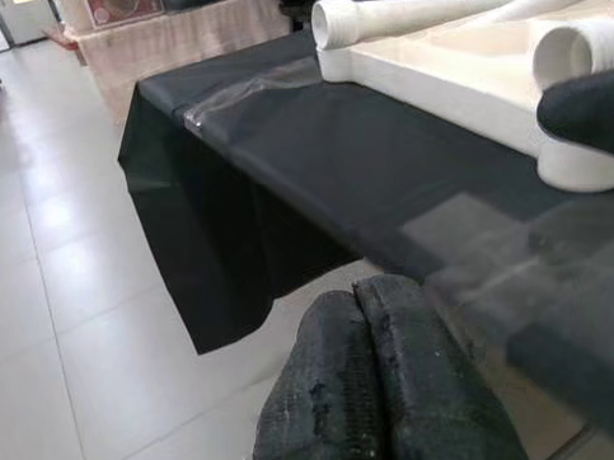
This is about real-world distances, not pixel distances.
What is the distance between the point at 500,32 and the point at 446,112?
0.566 ft

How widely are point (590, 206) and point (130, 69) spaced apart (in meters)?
1.28

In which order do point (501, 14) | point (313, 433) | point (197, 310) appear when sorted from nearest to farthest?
point (313, 433)
point (501, 14)
point (197, 310)

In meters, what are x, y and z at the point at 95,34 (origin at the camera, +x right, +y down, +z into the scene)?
(-0.504, -0.466, 1.278)

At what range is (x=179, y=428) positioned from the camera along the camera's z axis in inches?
40.74

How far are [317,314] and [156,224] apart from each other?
2.620 feet

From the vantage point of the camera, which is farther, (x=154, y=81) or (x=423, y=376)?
(x=154, y=81)

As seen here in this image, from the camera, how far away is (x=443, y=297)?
244mm

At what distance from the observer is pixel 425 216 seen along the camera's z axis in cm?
29.6

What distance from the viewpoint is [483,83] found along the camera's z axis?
1.262 feet

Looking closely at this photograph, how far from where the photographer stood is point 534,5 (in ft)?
1.75

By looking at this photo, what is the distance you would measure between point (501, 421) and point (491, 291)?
0.597 feet

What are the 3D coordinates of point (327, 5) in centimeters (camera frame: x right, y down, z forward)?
(2.1, -22.1, 51.9)

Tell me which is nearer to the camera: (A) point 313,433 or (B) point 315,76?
(A) point 313,433

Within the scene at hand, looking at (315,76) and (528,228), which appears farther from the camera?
(315,76)

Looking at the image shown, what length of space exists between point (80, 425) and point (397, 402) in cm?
120.4

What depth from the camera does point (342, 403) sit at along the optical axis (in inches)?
2.49

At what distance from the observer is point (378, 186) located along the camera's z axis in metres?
0.34

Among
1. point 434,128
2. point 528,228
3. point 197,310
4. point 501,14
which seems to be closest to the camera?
point 528,228

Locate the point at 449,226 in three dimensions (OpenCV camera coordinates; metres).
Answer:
(0.078, -0.001, 0.282)

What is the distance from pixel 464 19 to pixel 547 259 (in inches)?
15.32

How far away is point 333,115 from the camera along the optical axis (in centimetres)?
46.1

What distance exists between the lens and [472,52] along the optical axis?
1.682ft
